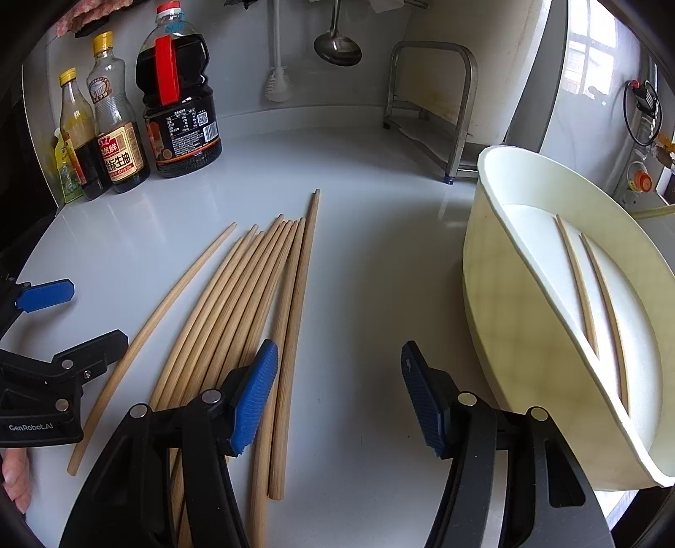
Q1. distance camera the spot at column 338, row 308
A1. 15.5 centimeters

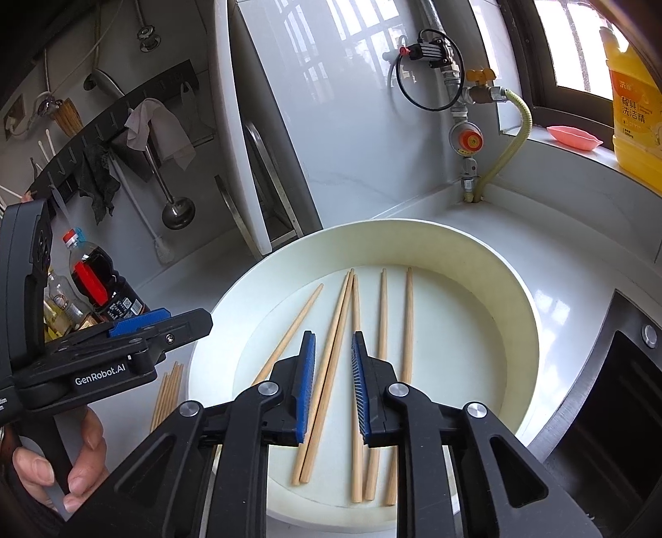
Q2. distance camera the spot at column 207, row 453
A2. 5.9 centimeters

